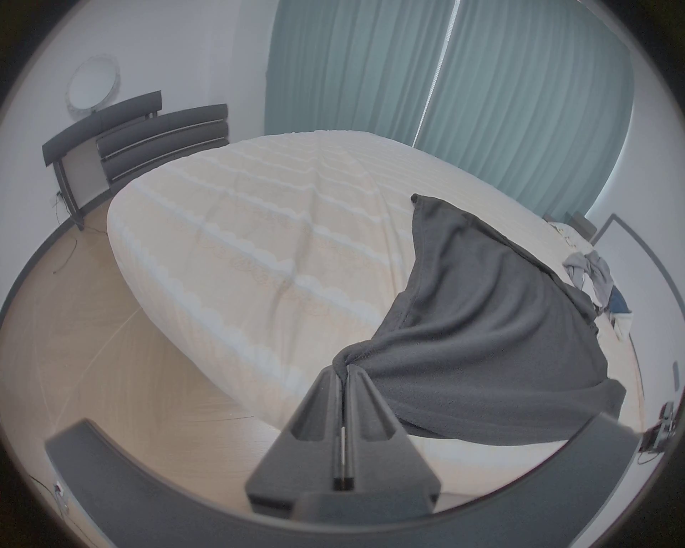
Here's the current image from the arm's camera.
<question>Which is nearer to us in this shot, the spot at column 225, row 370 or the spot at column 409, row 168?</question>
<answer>spot at column 225, row 370</answer>
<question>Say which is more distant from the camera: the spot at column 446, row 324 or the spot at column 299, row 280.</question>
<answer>spot at column 299, row 280</answer>
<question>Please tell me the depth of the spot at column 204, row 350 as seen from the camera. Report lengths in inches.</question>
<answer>5</answer>
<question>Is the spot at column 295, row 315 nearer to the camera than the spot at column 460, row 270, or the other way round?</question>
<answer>spot at column 295, row 315</answer>
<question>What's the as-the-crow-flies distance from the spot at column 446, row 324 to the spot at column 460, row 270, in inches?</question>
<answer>4</answer>
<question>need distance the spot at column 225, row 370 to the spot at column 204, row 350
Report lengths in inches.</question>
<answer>1</answer>
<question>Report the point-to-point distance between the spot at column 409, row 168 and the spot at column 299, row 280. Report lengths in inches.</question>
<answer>22</answer>
